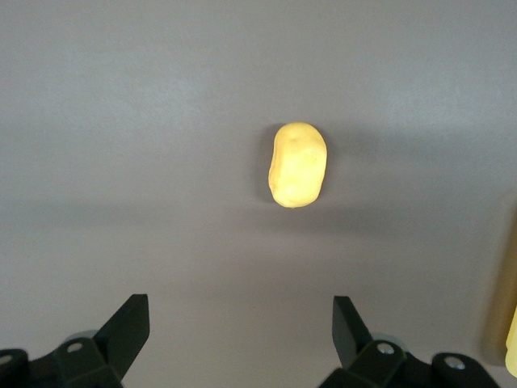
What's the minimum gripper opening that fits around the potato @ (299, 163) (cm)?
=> 5.6
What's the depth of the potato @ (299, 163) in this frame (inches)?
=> 12.3
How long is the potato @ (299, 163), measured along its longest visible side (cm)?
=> 8.7
